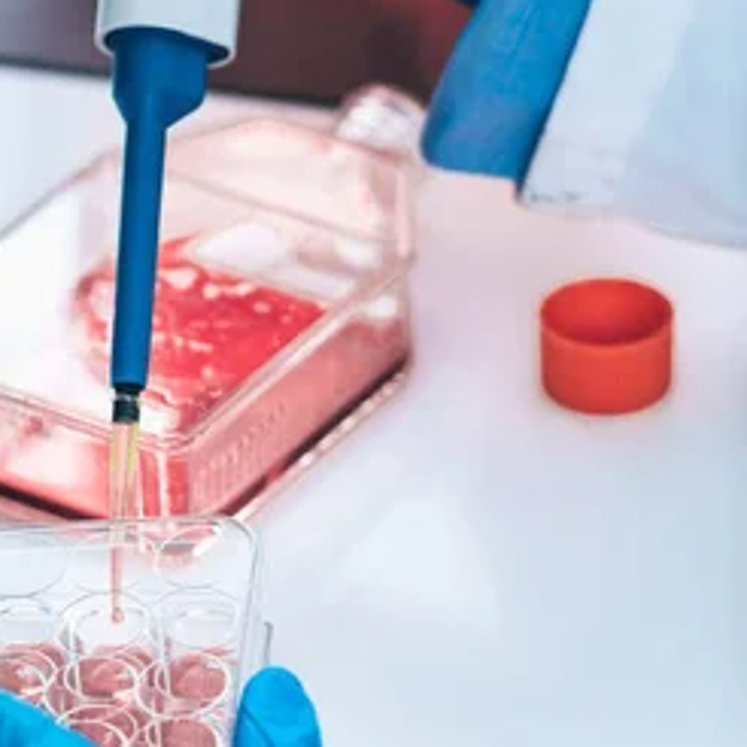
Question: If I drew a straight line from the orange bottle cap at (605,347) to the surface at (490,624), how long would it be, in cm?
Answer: 8.8 cm

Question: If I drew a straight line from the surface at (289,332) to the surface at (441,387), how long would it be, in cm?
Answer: 5.2 cm

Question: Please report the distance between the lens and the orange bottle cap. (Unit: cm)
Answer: 91.1 cm

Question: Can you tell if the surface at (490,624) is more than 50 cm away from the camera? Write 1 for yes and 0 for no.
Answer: 1

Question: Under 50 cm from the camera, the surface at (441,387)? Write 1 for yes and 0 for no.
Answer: 0

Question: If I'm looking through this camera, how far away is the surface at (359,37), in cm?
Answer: 106.7 cm

